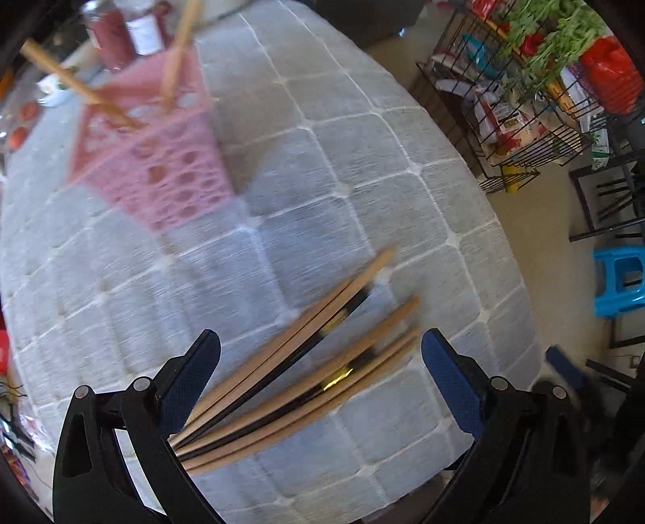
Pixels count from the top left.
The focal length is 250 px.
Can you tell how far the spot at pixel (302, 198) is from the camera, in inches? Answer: 7 in
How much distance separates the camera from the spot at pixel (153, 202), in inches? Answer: 5 in
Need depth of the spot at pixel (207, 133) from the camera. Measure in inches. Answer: 4 in
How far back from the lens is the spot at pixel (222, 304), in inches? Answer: 6 in
